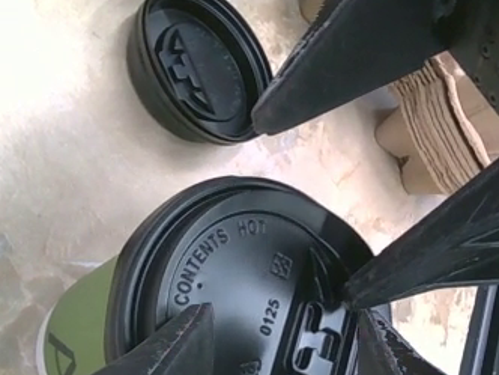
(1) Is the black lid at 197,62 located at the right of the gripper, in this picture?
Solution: no
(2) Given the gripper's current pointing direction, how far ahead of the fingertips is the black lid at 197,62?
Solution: 20.1 centimetres
